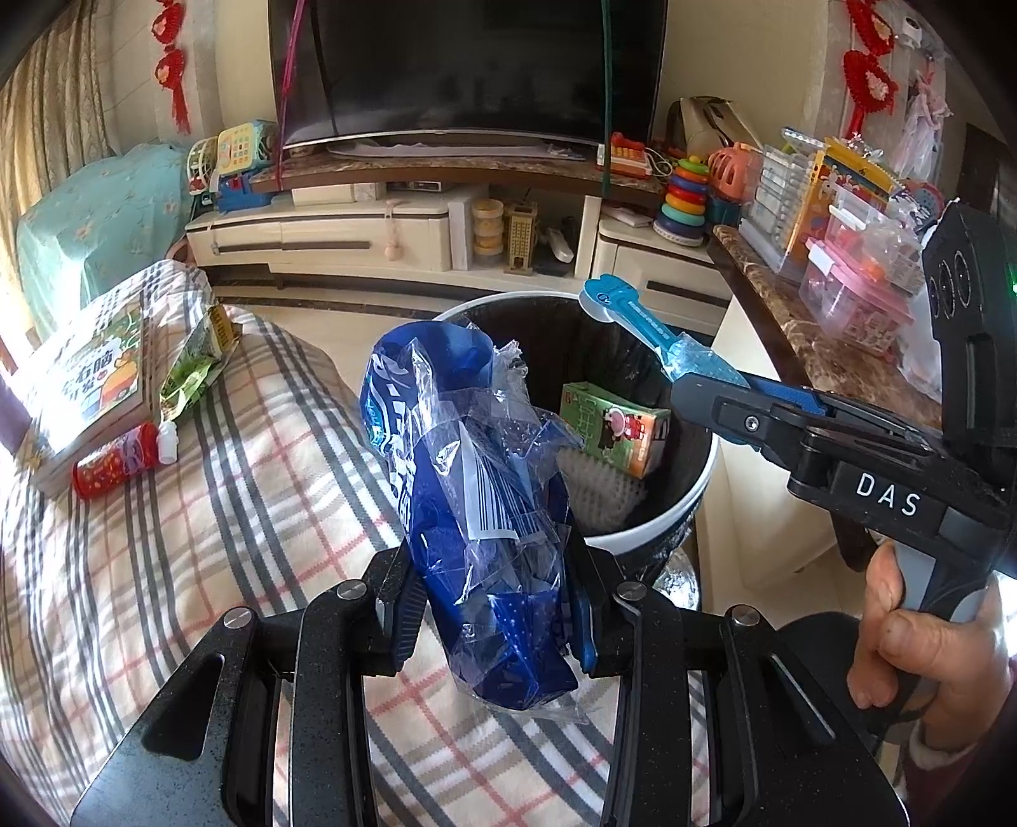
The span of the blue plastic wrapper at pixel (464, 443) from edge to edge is 3.9 cm.
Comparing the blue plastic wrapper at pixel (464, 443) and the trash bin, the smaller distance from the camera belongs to the blue plastic wrapper.
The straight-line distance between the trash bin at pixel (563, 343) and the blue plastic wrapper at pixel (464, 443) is 24.0 cm.
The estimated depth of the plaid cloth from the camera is 19.3 cm.
